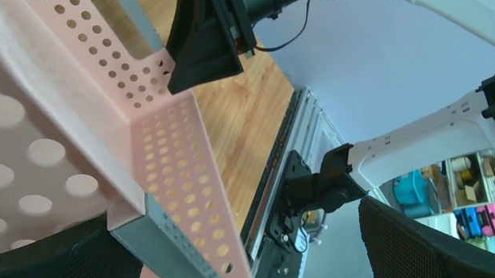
Compared with the jaws, the basket located at <55, 129> is off to the left.
Measured from the camera, the basket located at <55, 129> is 8.9 cm away.
